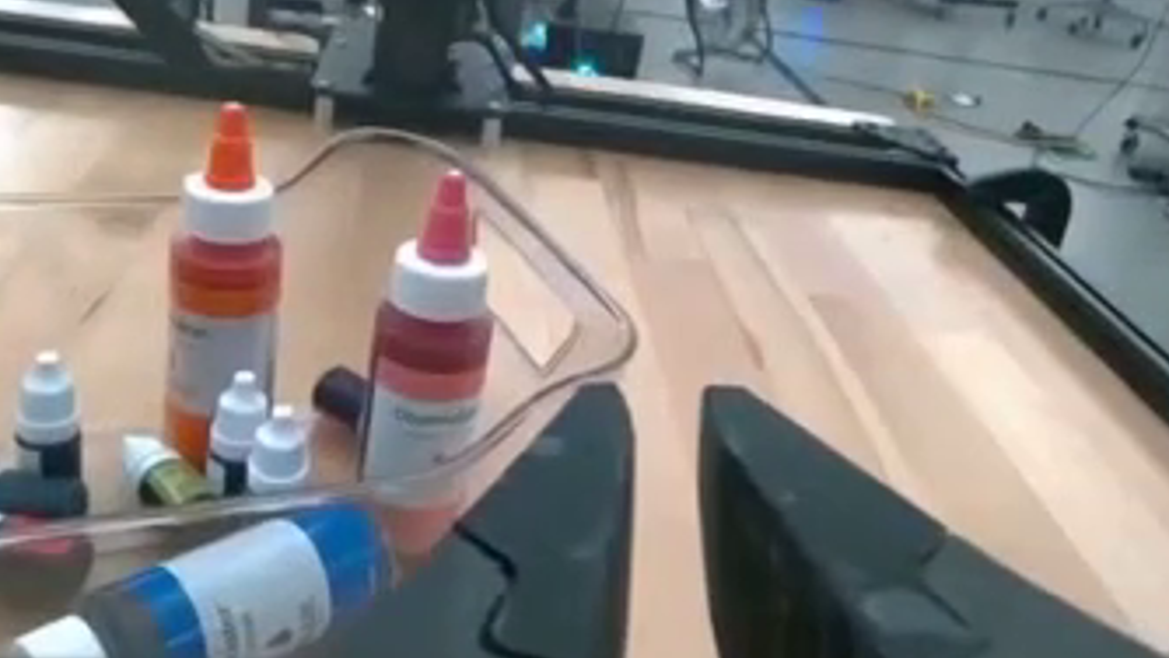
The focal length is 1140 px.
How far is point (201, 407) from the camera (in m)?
0.36
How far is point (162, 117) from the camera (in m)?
0.69
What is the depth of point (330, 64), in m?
0.73
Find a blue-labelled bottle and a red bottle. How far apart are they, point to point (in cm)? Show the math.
Blue-labelled bottle: at (243, 600), depth ≈ 28.4 cm
Red bottle: at (428, 330), depth ≈ 32.9 cm
Offset in the image plane ≈ 7.8 cm
Depth offset = 32.9 − 28.4 = 4.5 cm
Distance = √(offset in the image plane² + depth offset²) = √(7.8² + 4.5²) = 9.0 cm
